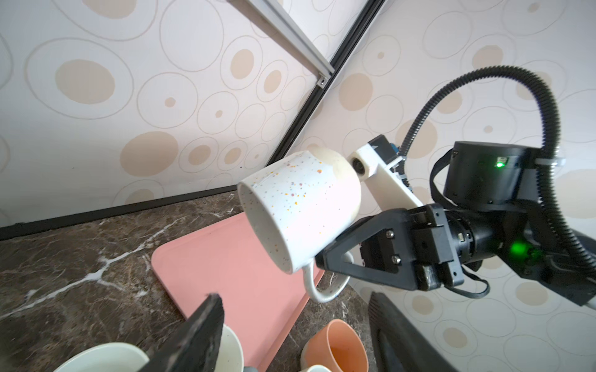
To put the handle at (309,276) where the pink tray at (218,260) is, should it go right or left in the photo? Left.
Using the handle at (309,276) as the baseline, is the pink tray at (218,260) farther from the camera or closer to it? Farther.
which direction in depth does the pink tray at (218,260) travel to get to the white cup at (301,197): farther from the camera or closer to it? Closer.
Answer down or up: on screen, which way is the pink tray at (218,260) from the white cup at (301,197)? Down.
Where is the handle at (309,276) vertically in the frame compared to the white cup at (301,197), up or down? Down.
